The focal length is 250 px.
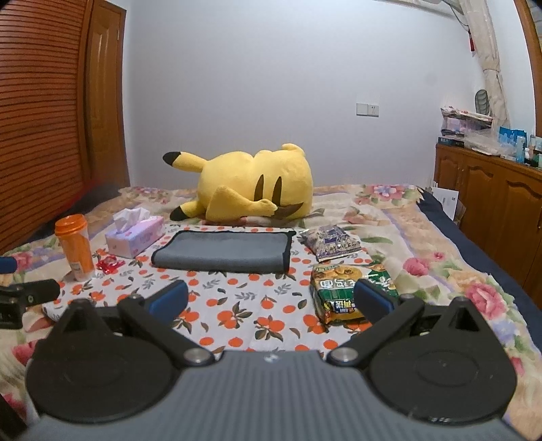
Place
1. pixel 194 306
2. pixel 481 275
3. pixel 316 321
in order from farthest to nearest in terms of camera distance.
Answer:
pixel 481 275 > pixel 194 306 > pixel 316 321

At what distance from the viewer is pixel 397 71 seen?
4.796 feet

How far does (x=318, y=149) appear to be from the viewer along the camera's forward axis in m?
1.767

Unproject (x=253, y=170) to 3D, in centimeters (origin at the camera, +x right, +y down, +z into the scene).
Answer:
(-6.1, -16.5, 79.4)

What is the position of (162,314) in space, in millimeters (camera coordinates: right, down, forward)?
(-47, 39, 94)

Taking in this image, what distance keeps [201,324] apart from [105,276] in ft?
0.942

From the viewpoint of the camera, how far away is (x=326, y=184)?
1.852 meters

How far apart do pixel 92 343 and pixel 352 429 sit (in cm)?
6.7

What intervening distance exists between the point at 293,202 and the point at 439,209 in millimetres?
623

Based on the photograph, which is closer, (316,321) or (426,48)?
(316,321)

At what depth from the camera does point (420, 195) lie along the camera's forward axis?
0.958m

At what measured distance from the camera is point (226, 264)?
50.0cm

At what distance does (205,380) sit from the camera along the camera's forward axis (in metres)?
0.046

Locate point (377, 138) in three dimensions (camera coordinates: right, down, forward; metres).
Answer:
(0.774, -0.621, 1.676)

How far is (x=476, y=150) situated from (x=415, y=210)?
2.722 ft

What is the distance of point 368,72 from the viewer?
1505 mm

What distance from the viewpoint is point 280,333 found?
13.37 inches

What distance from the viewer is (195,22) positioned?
1462 millimetres

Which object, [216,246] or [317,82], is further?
[317,82]

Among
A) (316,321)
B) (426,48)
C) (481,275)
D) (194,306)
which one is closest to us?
(316,321)

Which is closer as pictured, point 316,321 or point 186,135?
point 316,321

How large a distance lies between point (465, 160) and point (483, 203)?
335mm

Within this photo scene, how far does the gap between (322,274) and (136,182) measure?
6.990 feet
